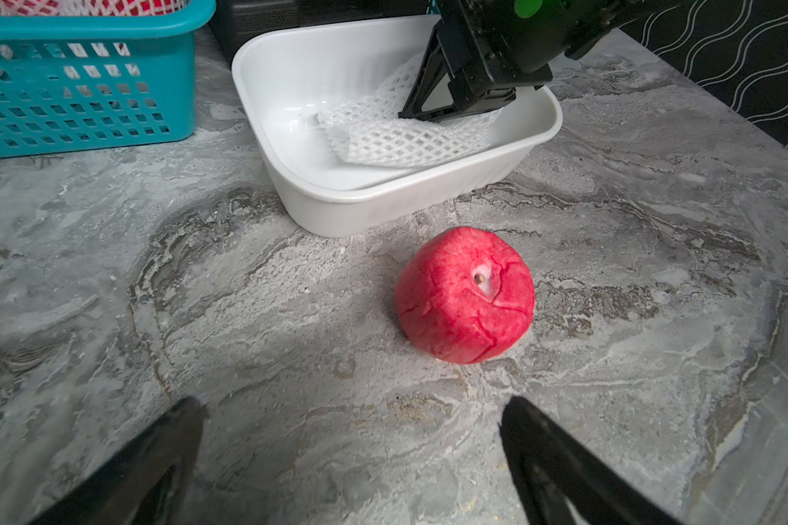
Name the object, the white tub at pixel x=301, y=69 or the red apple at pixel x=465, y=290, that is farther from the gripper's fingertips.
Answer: white tub
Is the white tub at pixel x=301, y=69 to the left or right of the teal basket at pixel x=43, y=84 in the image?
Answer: right
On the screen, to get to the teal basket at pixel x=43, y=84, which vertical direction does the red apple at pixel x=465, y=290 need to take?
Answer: up
